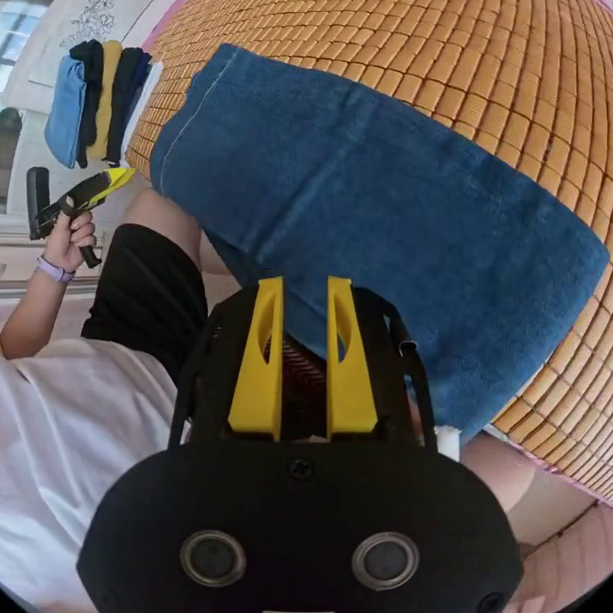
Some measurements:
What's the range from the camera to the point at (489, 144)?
5.9 in
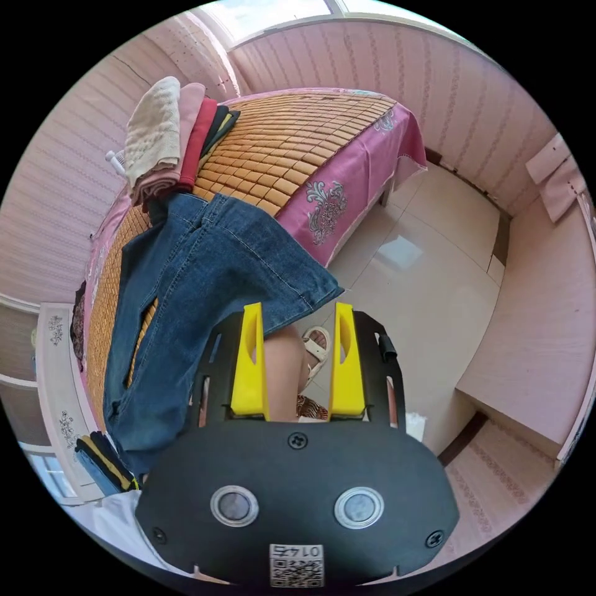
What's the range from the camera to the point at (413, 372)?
22.9 in
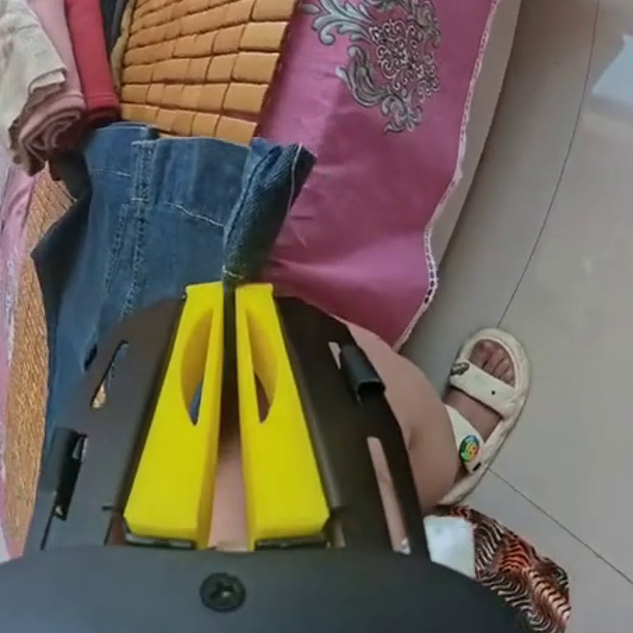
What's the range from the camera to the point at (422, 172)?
13.9 in
